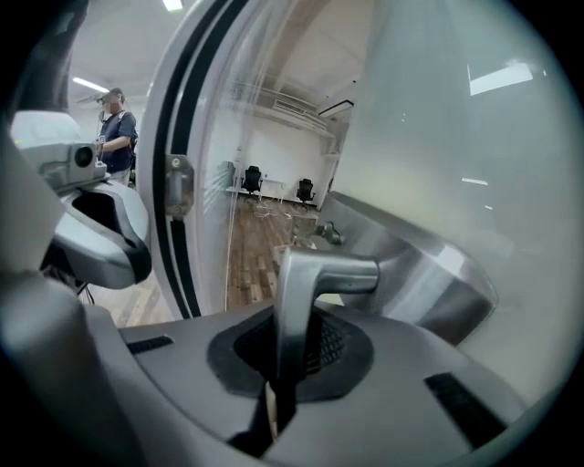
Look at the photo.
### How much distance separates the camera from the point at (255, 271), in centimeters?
155 cm

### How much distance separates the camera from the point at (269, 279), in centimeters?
148 cm

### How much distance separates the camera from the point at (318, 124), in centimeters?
404 cm

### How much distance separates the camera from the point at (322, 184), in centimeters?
537 cm

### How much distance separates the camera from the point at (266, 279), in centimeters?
147 cm

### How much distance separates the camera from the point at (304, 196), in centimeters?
511 cm

